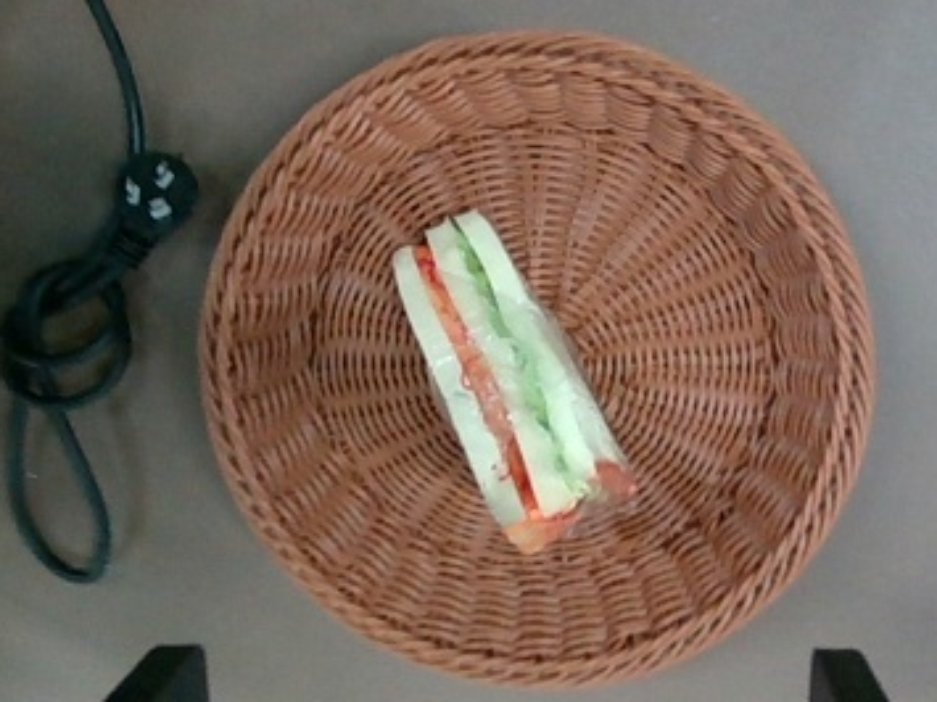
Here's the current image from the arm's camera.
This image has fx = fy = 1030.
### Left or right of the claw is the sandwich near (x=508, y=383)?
left

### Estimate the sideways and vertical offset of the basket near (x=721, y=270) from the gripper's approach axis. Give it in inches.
right by 2.9 in / up by 1.2 in

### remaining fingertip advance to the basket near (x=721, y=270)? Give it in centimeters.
~31.5 cm

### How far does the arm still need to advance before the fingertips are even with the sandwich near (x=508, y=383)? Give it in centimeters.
~23.9 cm

